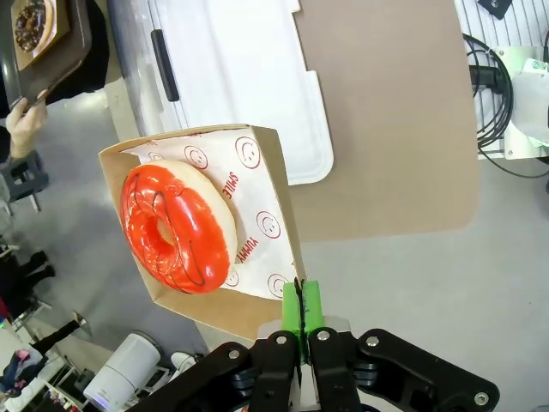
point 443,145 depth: 18 inches.
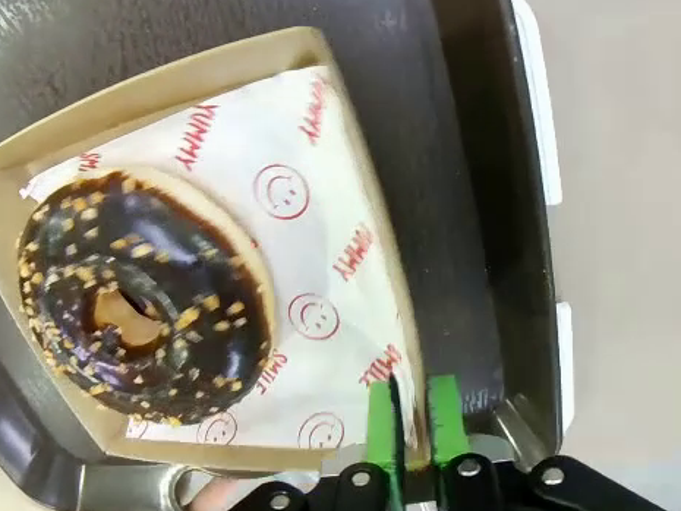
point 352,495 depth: 4 inches.
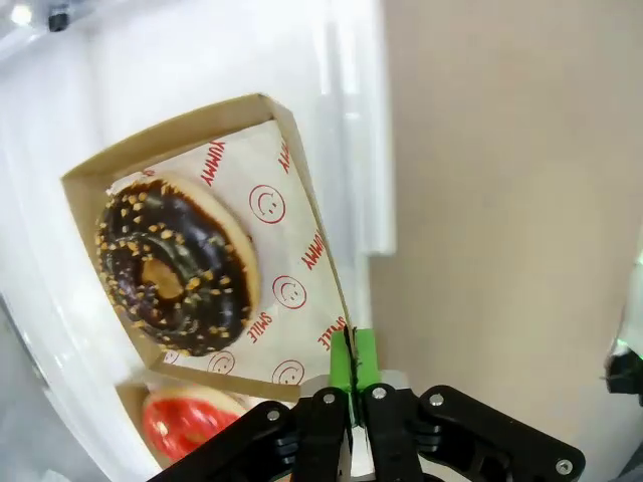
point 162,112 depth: 7 inches.
